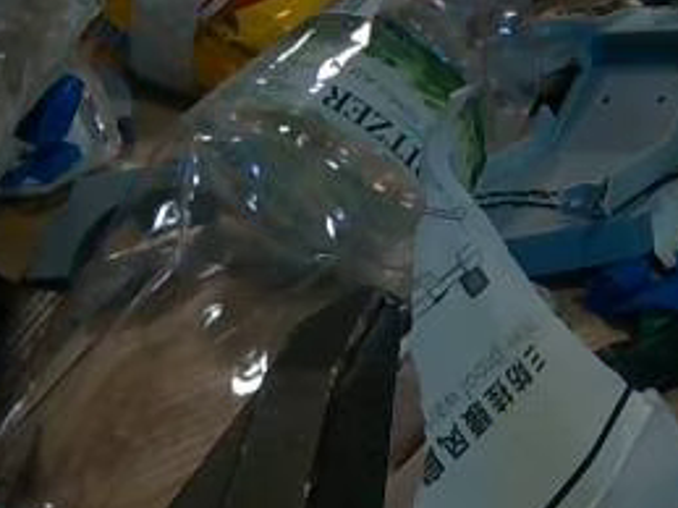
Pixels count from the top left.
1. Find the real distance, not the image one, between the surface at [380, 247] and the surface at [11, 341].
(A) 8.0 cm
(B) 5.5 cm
A
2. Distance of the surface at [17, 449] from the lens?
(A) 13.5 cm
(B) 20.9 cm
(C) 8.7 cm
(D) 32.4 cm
B
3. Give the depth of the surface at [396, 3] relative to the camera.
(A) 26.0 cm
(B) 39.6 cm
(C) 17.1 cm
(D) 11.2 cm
A
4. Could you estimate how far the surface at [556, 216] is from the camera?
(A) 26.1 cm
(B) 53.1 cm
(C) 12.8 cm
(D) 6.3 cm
A
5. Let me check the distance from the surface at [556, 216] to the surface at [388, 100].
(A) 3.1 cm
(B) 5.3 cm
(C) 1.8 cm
B
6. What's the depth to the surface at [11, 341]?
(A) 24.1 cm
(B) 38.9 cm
A
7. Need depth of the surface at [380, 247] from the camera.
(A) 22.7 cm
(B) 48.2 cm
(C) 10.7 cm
A
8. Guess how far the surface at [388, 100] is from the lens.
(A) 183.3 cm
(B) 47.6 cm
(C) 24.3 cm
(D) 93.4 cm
C
